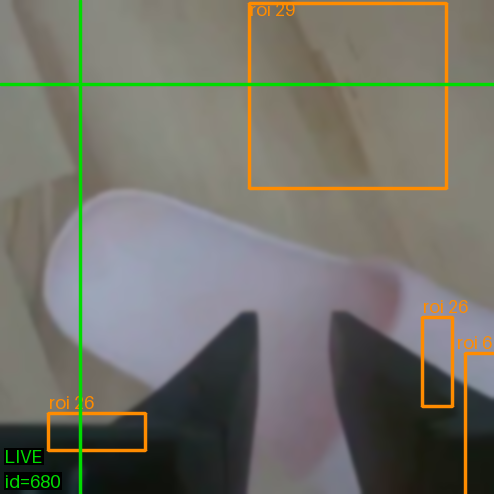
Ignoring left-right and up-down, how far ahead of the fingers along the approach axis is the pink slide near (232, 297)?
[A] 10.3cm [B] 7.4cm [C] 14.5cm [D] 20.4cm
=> [A]
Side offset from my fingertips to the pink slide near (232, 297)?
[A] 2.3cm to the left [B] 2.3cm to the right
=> [A]
